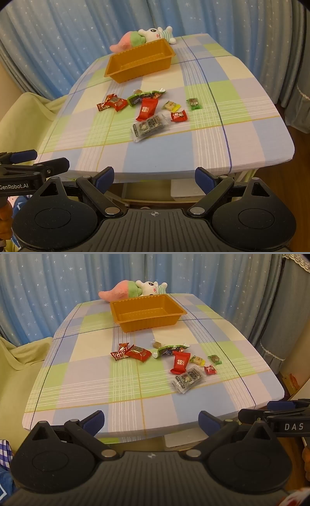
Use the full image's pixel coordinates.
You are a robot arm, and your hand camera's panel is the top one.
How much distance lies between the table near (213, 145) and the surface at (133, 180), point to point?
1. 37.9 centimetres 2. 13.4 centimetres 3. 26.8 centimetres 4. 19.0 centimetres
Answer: 4
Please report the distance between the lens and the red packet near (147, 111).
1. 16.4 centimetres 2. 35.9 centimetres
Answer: 2
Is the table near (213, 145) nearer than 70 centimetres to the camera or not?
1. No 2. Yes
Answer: 2
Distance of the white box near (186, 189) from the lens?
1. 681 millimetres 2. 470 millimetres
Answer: 1
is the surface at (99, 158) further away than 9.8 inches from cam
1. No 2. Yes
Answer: 2
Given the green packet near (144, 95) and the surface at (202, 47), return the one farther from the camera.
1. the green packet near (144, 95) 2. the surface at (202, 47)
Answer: 2
